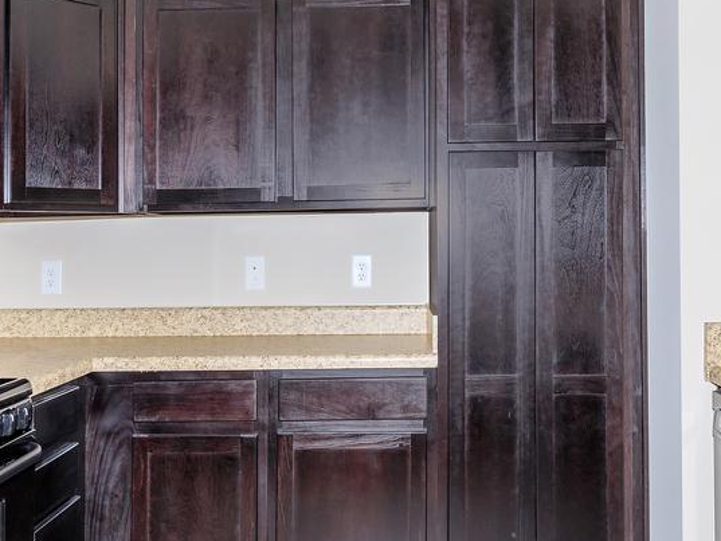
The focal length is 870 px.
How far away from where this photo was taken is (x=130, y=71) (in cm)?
278

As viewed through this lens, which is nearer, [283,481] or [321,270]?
[283,481]

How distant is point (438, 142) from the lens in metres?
2.60

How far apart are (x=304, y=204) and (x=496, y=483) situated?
3.40 ft

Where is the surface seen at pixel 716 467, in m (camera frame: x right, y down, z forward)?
(0.88, 0.49, 2.19)

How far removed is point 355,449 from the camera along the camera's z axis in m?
2.60

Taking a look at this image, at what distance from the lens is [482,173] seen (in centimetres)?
259

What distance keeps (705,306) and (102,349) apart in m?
1.77

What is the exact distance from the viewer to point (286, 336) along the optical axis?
3074 mm

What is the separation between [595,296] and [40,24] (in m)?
1.81

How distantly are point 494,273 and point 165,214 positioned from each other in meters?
1.10

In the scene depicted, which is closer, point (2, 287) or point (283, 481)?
point (283, 481)

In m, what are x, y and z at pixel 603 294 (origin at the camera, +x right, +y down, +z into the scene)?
(0.71, 0.07, 2.57)

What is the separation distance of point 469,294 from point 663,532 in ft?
2.77

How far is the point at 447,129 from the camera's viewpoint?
2574 millimetres

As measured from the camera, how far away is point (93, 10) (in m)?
2.68

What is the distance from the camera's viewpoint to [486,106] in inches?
101

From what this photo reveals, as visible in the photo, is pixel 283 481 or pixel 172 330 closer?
pixel 283 481

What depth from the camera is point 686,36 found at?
2.25 meters

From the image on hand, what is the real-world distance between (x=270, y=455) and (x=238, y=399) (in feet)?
0.63

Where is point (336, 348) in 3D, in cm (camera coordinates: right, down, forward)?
(-8, 24, 270)
